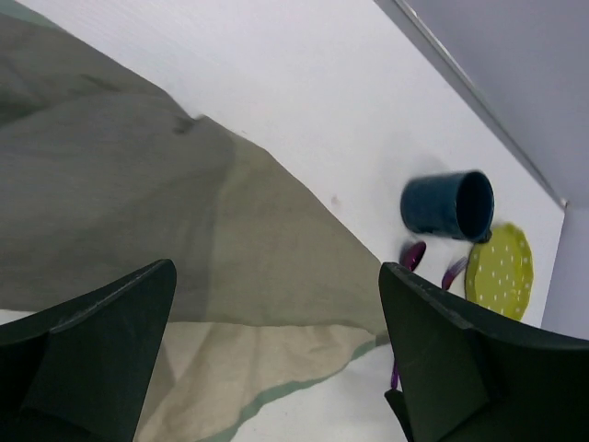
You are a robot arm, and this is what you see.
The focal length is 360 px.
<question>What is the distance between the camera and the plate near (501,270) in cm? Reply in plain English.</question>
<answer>The plate near (501,270) sits 62.3 cm from the camera.</answer>
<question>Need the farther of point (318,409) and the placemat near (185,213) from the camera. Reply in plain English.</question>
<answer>In terms of distance to the camera, between point (318,409) and the placemat near (185,213) the larger belongs to point (318,409).</answer>
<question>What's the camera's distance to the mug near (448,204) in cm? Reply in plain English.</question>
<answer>From where the picture was taken, the mug near (448,204) is about 42.7 cm away.</answer>
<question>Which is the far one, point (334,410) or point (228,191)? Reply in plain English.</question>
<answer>Checking point (334,410) against point (228,191), the farther from the camera turns out to be point (334,410).</answer>
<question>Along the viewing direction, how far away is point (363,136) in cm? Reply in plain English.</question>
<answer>Point (363,136) lies at roughly 44.6 cm from the camera.</answer>
